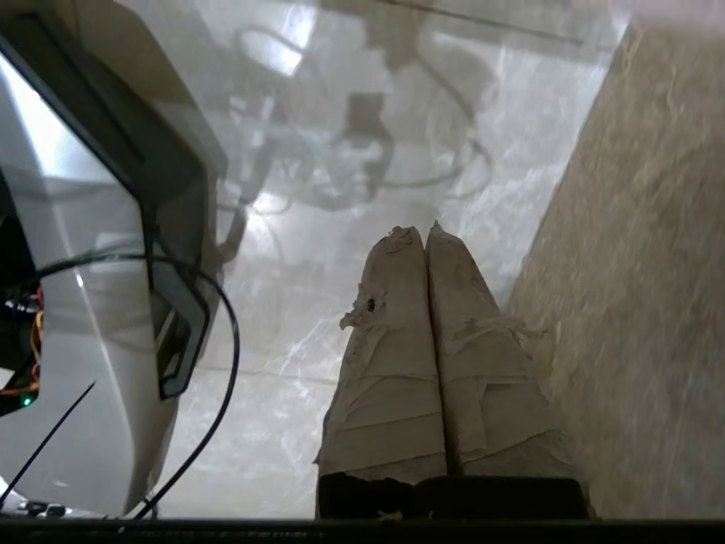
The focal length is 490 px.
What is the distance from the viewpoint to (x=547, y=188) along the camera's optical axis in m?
0.606

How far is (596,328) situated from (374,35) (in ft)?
1.238

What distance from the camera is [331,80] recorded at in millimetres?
533

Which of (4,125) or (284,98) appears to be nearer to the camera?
(4,125)

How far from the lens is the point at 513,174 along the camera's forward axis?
1.954ft

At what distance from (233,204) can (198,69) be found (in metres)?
0.166

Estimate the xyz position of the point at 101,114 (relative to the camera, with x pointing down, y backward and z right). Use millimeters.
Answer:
(-121, -378, -200)

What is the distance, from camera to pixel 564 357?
537 millimetres

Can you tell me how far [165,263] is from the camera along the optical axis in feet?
1.484

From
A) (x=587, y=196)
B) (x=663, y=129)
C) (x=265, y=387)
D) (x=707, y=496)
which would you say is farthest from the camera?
(x=265, y=387)

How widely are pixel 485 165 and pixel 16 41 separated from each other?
1.517 ft

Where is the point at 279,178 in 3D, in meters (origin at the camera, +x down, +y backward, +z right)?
(-0.115, -0.605, -0.101)

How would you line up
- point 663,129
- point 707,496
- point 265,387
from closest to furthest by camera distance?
1. point 707,496
2. point 663,129
3. point 265,387

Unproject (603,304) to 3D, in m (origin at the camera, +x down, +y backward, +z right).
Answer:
(0.033, -0.471, 0.241)

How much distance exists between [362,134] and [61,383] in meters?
0.404

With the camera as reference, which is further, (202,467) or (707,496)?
(202,467)

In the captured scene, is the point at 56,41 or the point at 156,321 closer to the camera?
the point at 56,41

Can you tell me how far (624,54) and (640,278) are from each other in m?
0.243

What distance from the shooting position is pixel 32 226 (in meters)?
0.372

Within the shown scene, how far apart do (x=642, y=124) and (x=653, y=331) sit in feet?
0.641

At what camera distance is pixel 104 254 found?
40.1cm

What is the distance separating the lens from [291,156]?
58.7cm

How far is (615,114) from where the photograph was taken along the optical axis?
490 mm
